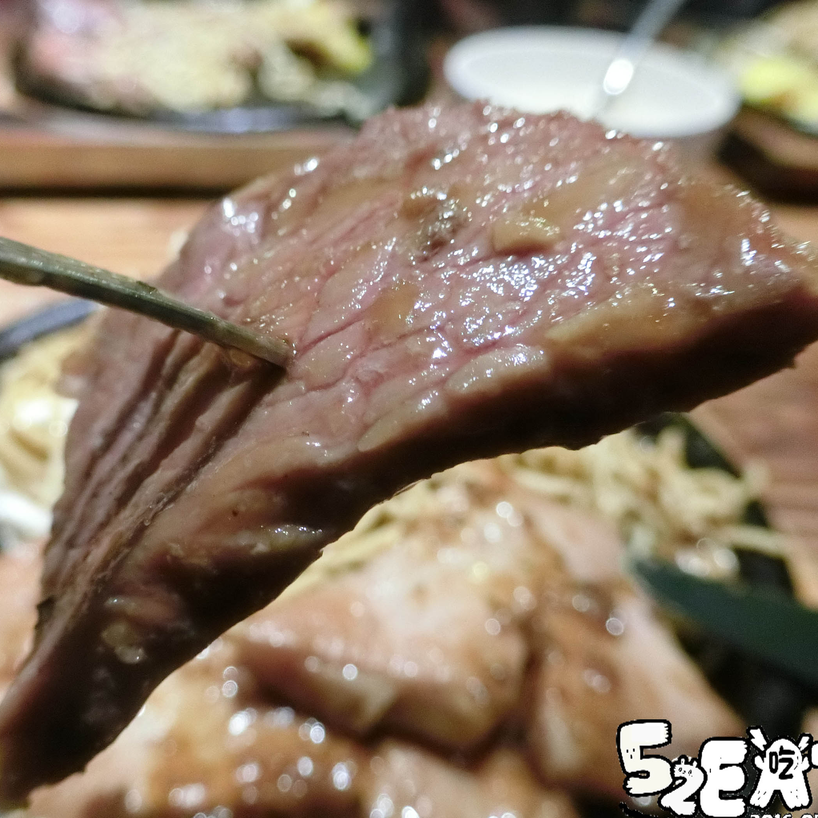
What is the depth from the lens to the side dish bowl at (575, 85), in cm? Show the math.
Edges: (457, 42), (735, 114)
Actual span parallel to the image plane: about 12.4 cm
Apparent span = sqrt((735 - 457)^2 + (114 - 42)^2) = 287 px
Focal length: about 840 px
Depth = focal length * actual span / apparent span = 840 * 12.4 / 287 = 36.3 cm
